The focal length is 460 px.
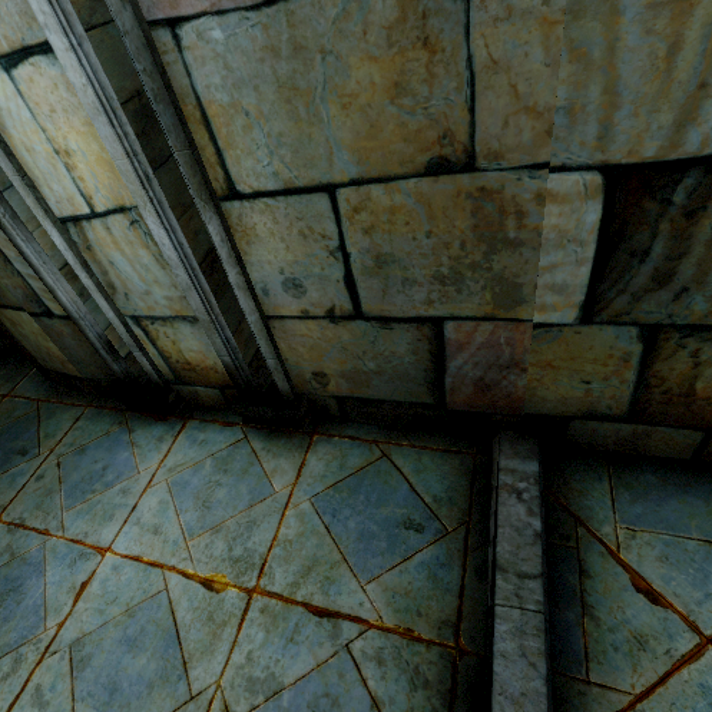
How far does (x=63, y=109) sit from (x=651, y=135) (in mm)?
2070

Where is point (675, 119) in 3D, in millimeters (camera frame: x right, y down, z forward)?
(876, -654, 1357)

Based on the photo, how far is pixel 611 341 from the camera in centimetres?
193

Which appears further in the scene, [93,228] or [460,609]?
[93,228]

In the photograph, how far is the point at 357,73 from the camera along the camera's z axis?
1.44 meters

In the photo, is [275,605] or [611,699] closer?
[611,699]

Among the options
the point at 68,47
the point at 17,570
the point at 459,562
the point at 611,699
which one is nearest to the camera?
the point at 68,47

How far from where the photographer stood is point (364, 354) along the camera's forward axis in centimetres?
234

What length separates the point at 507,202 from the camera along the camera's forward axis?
5.34 feet

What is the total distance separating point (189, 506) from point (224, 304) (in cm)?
118

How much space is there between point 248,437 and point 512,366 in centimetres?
163

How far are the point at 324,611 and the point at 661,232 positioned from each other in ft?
6.49

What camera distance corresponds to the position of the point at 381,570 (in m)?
2.14

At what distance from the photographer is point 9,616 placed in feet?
7.41

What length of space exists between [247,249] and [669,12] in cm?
155

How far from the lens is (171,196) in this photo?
6.49 ft

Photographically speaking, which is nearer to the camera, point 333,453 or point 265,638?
point 265,638

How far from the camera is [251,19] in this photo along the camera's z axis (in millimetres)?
1397

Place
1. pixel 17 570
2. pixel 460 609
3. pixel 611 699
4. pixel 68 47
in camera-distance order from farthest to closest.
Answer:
pixel 17 570
pixel 460 609
pixel 611 699
pixel 68 47

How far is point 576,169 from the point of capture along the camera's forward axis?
150 centimetres

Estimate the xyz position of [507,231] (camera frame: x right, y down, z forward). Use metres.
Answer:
(0.54, -0.45, 1.70)

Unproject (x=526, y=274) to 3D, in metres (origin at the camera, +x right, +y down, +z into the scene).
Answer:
(0.64, -0.31, 1.81)

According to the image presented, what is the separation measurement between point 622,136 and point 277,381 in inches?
74.5
